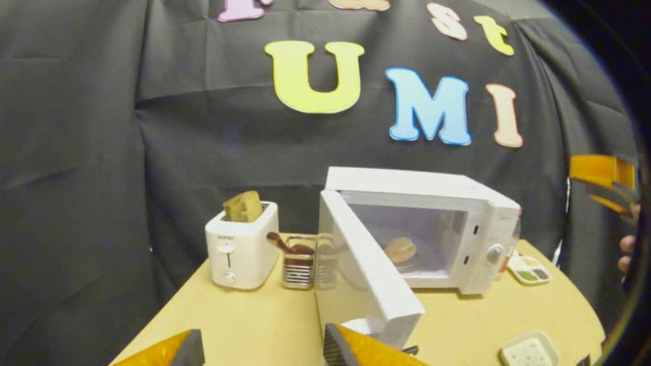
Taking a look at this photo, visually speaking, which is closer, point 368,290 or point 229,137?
point 368,290

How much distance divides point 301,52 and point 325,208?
73.8 cm

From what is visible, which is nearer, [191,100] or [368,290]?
[368,290]

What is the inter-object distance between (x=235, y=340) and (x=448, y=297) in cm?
51.8

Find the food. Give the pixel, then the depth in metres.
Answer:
(401, 249), 0.676 metres

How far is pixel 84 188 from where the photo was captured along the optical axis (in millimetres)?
513

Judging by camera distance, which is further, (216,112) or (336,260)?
(216,112)

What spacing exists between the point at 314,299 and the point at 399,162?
2.260ft

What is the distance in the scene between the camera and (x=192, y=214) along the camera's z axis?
894mm

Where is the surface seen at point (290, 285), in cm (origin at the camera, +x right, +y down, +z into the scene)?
(-7.8, 28.2, 58.9)

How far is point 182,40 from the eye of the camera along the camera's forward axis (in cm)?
78.4

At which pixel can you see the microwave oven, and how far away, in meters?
[430,226], 0.717 meters

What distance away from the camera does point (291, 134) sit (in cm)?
92.5

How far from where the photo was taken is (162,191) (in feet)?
2.76

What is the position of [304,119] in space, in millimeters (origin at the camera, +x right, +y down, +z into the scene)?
(-65, -262, 924)

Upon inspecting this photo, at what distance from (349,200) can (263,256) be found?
0.26 meters

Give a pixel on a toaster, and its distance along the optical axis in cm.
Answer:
(240, 253), 53.1 cm

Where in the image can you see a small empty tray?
[529, 358]

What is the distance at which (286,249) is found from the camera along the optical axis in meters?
0.56

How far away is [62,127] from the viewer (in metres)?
0.42

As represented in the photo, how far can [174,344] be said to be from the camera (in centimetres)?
9.3
